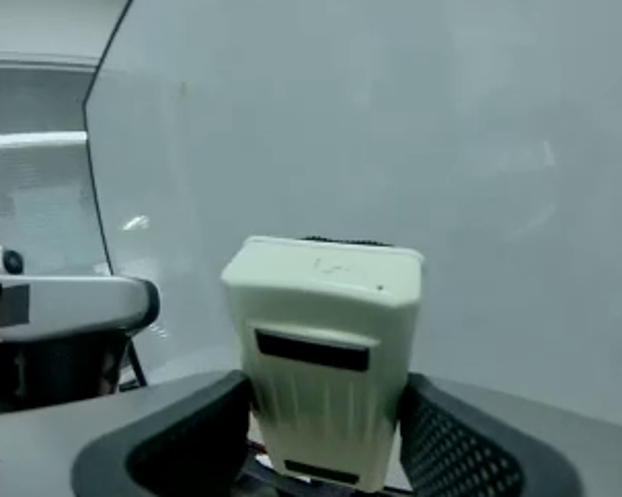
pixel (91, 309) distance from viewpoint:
13.0 cm
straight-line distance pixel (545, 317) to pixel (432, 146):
15.5 cm
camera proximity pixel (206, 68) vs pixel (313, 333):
pixel (313, 333)
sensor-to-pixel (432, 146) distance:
21.4 cm
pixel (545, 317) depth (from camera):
19.4 cm
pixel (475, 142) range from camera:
19.4 cm
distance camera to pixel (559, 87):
14.9 cm
